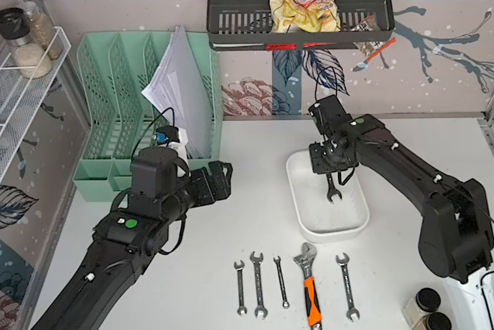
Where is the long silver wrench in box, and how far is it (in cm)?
(352, 311), 87.1 cm
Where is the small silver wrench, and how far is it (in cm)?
(242, 311), 87.5 cm
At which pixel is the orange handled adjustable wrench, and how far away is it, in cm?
(315, 321), 85.8 cm
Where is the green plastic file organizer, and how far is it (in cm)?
(115, 70), 104.3 cm
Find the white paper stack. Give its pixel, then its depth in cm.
(181, 83), 95.6 cm
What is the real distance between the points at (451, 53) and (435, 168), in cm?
63.4
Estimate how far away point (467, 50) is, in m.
1.140
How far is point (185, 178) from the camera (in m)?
0.715
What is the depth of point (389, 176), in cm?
68.0
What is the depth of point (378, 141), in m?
0.698
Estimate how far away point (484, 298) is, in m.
0.622
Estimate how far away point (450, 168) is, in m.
1.111
